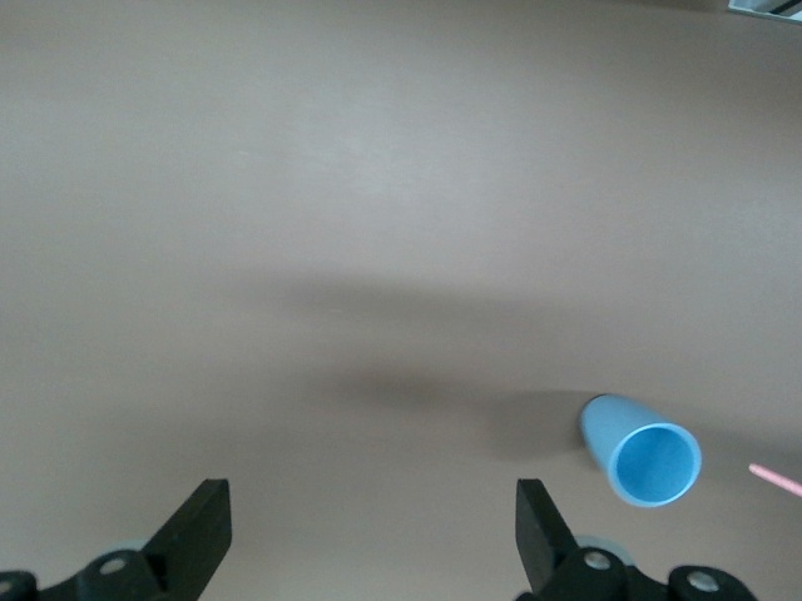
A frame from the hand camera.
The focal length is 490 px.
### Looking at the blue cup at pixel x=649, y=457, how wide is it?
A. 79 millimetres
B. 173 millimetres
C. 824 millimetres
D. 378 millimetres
A. 79 millimetres

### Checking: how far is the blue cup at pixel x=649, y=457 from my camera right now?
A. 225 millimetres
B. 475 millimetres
B. 475 millimetres

